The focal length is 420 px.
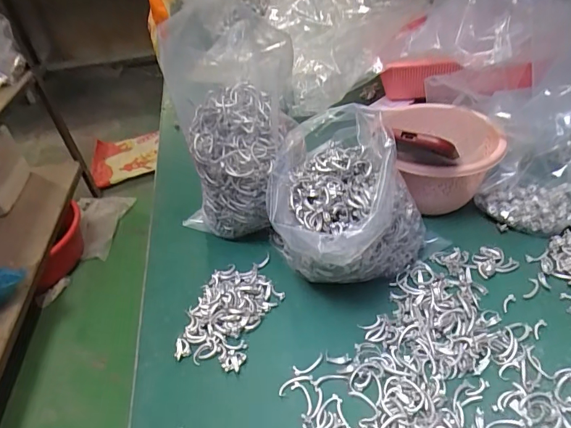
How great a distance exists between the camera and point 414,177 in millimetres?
440

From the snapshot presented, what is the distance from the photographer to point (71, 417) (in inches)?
44.72

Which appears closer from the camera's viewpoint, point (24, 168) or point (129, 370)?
point (129, 370)

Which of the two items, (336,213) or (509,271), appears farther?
(509,271)

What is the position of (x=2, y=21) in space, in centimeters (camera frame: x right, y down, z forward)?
(-89.2, -60.7, 132.9)

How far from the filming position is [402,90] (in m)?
0.70

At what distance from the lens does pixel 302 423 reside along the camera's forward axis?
32.7 centimetres

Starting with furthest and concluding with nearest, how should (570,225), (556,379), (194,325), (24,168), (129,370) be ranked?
(24,168) > (129,370) > (570,225) > (194,325) > (556,379)

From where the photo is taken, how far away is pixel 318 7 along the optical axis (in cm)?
78.4

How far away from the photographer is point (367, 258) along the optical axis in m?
0.37

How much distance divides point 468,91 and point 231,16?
56.7cm

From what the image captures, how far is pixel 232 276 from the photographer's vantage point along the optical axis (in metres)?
0.45

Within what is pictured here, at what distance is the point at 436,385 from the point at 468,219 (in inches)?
8.44

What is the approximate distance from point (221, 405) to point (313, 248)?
0.496 ft

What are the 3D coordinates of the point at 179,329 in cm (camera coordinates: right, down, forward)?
(-10.2, 11.1, 40.4)

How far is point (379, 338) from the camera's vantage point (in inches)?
14.93

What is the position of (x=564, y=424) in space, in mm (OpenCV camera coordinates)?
(205, 155, 309)

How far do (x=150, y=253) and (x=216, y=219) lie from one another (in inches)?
3.47

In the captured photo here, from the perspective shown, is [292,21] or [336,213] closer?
[336,213]

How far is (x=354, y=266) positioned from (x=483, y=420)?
15.0 cm

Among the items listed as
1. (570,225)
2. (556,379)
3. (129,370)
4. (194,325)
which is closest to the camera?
(556,379)

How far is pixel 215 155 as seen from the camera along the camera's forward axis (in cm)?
41.8

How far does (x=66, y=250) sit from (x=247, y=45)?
111.3 cm
